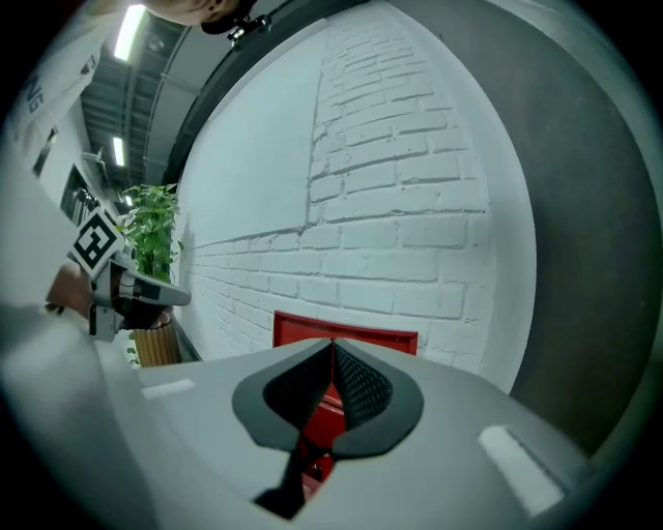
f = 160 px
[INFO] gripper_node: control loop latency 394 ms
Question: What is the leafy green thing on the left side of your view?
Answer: A plant

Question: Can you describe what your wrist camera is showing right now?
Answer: My gripper's dark, textured fingers are in front, with something red behind them and a white-painted brick wall beyond. To the left, a hand holds a device with a black-and-white square marker, near a leafy green plant. Bright strip lights hang from the ceiling further back.

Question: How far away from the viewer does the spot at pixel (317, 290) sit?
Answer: 36.7 centimeters

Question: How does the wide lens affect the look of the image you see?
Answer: Strong fisheye distortion with dark corners

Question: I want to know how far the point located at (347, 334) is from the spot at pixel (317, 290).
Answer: 12.3 centimeters

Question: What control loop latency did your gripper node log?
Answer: 394 ms

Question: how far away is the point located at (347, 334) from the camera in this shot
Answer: 32.2 centimeters

